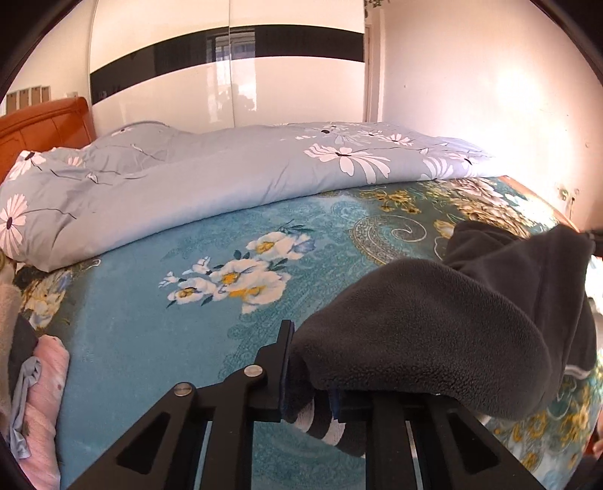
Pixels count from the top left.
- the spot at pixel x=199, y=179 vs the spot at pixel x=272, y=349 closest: The spot at pixel x=272, y=349.
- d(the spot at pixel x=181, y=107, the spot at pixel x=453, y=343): 69.6 inches.
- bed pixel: x=151, y=339
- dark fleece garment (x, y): x=452, y=324
